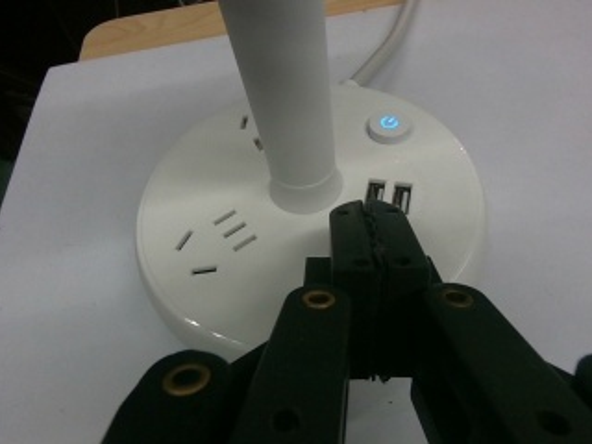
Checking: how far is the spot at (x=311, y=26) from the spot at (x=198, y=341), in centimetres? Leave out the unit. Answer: 8.7
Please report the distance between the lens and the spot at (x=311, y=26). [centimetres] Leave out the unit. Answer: 8.8
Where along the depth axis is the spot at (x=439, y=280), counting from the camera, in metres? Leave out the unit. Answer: 0.082
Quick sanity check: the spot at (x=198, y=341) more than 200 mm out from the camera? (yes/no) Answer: no
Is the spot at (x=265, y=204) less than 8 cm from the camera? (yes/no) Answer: no
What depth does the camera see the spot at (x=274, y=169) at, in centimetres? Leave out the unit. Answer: 12.4
